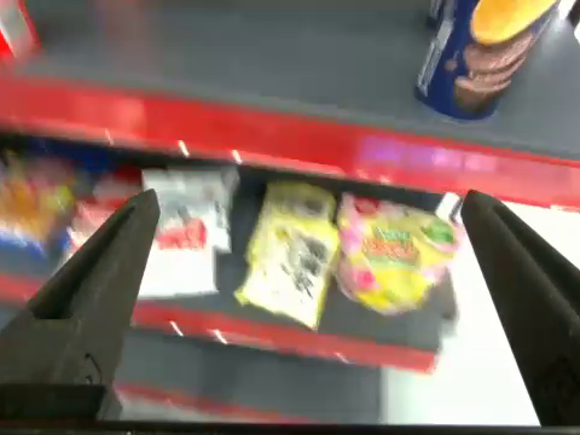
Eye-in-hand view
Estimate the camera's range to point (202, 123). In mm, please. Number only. 310
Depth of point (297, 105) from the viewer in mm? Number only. 305
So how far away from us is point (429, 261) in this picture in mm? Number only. 580
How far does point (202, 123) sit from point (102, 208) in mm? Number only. 488
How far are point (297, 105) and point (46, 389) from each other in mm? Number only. 270
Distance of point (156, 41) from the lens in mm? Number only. 360
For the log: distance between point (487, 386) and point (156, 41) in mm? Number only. 1224
